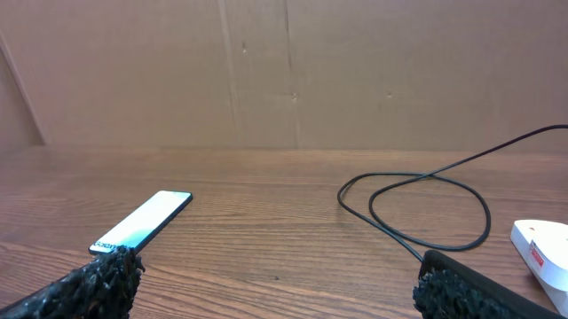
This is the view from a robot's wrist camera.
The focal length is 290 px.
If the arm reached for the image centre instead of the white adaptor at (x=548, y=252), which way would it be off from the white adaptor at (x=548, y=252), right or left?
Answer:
left
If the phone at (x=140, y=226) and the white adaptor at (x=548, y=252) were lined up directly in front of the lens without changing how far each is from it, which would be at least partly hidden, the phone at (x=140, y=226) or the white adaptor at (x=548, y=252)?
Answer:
the phone
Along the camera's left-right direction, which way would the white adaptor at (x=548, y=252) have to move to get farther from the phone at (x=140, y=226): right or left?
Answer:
right
